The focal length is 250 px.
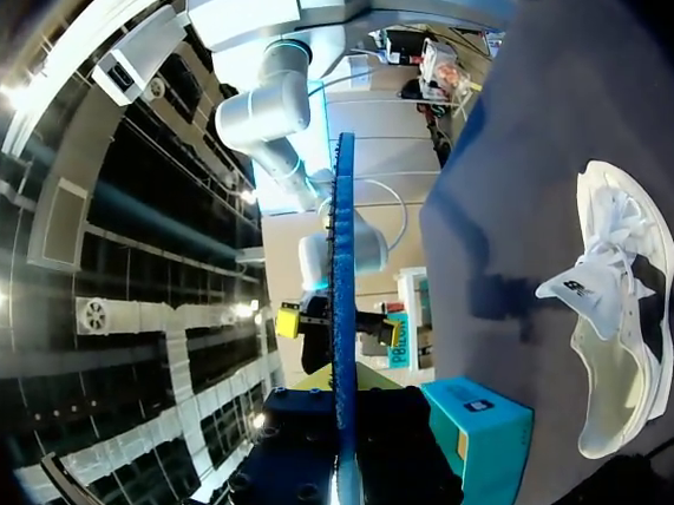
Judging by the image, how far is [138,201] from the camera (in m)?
3.333

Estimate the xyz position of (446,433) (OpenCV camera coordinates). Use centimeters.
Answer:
(33.4, 55.5, 56.3)

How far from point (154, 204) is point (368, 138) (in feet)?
13.078

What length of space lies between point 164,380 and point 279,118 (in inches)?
198.02

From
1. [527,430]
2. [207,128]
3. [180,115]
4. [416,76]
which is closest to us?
[527,430]

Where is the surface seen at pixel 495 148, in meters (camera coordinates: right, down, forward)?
(0.315, -0.218, 0.399)

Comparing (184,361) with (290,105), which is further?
(184,361)

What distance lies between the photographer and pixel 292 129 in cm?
43.3

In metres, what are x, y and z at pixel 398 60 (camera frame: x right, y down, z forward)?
(0.587, -1.968, 1.929)

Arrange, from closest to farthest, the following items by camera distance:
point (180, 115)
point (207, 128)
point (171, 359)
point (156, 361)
point (156, 361) → point (171, 359) → point (180, 115) → point (207, 128)

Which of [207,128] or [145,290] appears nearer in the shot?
[145,290]

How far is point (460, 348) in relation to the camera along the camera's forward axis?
2.102 feet

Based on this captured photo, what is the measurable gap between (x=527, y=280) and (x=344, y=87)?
3.111m

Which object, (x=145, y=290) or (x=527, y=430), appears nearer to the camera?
(x=527, y=430)

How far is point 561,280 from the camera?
12.1cm

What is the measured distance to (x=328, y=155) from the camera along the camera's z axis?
75.02 inches

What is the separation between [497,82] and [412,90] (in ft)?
7.724

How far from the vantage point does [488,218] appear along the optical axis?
47.6 centimetres

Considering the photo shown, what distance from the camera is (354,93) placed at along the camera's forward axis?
8.752 ft

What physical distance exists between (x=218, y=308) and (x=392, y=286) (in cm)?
463.9

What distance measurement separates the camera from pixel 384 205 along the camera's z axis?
88.94 inches

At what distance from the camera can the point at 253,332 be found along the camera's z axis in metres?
6.580

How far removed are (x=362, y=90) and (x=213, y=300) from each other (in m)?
5.106
